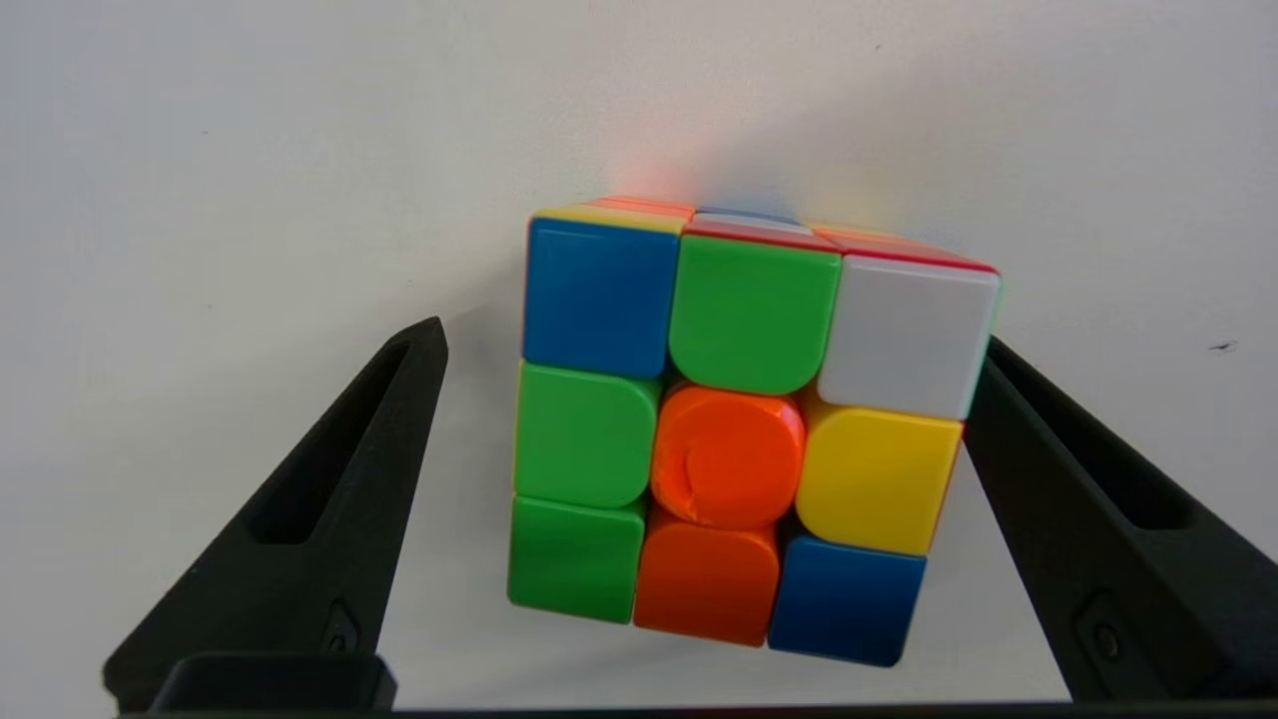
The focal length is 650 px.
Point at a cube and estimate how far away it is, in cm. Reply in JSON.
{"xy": [574, 542], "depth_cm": 8.7}
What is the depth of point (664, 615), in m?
0.089
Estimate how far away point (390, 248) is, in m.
0.139
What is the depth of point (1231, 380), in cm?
12.7
